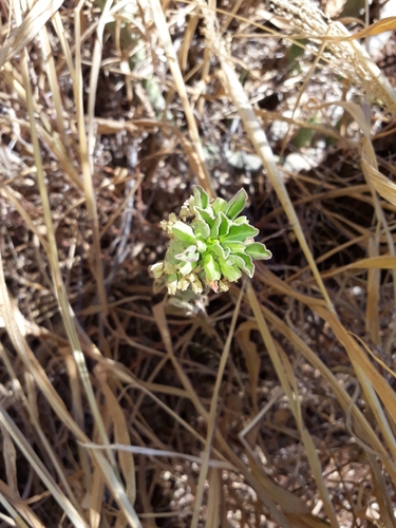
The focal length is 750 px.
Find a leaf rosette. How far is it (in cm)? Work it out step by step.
Position in the image: (209, 244)
Edges: (166, 283), (246, 200)
Size in pixels = sqrt((246 - 166)**2 + (283 - 200)**2) = 115 px
Real size ~ 3.8 cm
Distance = focal length * real size / size in pixels = 750 * 3.8 / 115 = 24.8 cm
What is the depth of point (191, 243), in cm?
24.2
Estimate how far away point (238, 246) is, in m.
0.241
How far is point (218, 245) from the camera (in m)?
0.238
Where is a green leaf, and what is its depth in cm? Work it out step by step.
Position in the image: (240, 232)
Edges: (221, 238), (258, 229)
Size in pixels = sqrt((258 - 221)**2 + (238 - 229)**2) = 38 px
Real size ~ 1.2 cm
Distance = focal length * real size / size in pixels = 750 * 1.2 / 38 = 23.7 cm
